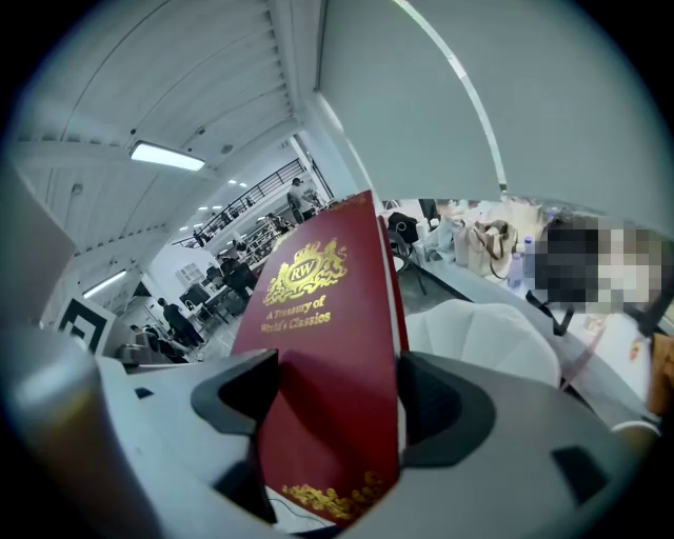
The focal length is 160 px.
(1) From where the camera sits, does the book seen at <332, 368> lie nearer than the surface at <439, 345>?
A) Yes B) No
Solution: A)
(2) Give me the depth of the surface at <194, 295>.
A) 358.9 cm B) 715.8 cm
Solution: A)
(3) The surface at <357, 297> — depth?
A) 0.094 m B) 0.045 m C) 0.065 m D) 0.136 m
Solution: A)
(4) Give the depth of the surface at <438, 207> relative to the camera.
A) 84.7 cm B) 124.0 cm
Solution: B)
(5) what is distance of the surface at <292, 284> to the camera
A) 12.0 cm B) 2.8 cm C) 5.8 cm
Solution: A)
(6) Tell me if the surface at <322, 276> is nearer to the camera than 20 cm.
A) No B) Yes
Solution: B)
